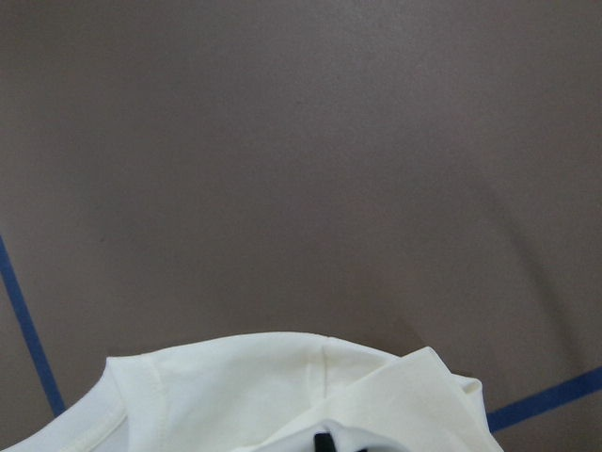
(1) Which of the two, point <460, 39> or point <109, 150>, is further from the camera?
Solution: It's point <109, 150>.
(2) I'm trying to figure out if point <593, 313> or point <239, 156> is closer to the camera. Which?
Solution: Should be point <593, 313>.
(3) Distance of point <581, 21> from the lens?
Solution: Around 227 millimetres.
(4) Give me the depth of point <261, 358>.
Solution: Roughly 244 millimetres from the viewpoint.
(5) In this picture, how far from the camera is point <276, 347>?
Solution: About 243 millimetres.
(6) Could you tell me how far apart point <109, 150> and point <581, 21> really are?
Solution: roughly 284 millimetres
